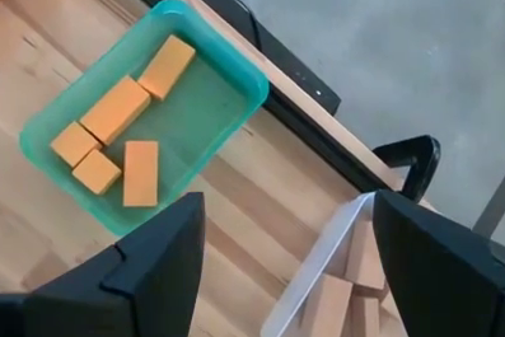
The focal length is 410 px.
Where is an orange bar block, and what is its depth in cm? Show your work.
Position in the image: (140, 182)
Edges: (140, 141), (140, 206)
Size in pixels = 206 - 141 = 65 px
Real size ~ 6.1 cm
Distance = focal length * real size / size in pixels = 410 * 6.1 / 65 = 38.5 cm
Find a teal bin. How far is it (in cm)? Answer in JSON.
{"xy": [219, 90], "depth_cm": 42.9}
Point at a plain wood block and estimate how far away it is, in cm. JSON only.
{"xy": [327, 302], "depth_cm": 39.1}
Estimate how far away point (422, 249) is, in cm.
8.0
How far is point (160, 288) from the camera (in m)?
0.072
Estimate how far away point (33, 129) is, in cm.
33.5
